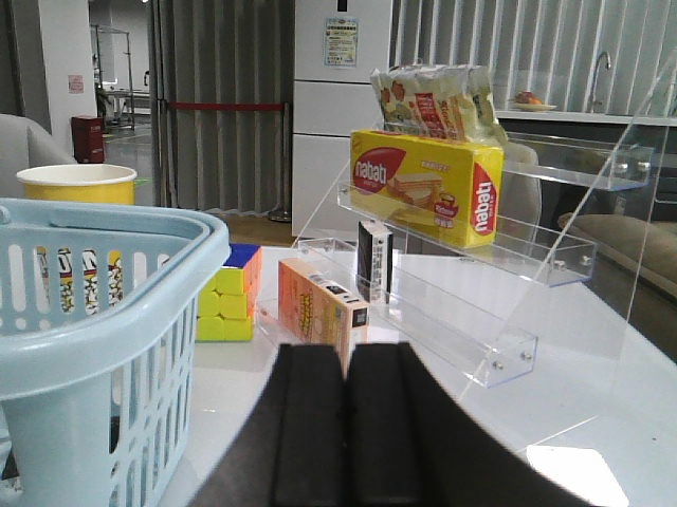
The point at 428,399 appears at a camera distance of 8.9 centimetres.
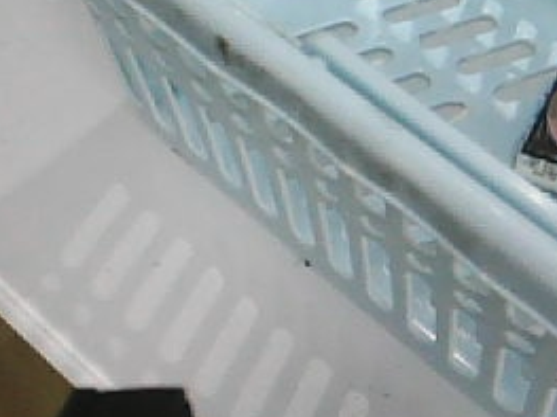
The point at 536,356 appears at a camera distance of 29.1 centimetres.
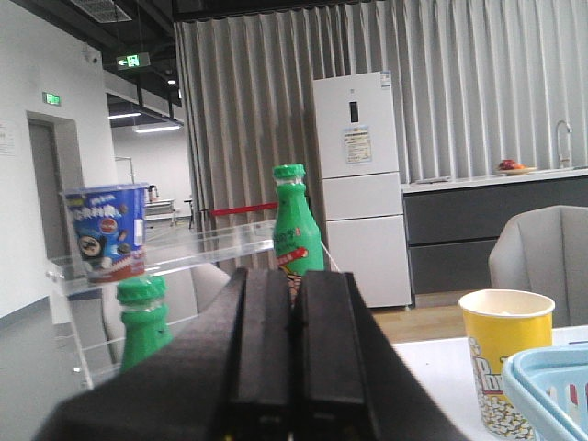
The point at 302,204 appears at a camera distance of 58.8 centimetres.
